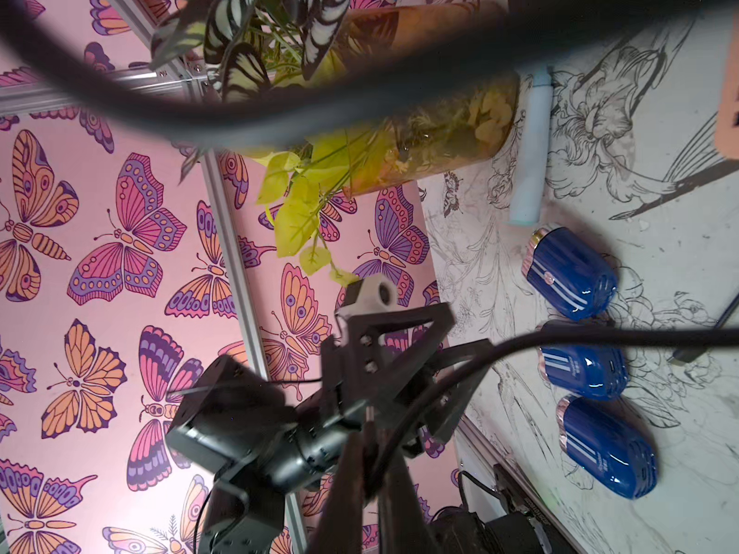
pixel (629, 309) camera distance - 9in
pixel (45, 231) camera distance - 24in
distance camera to pixel (321, 197) - 12in
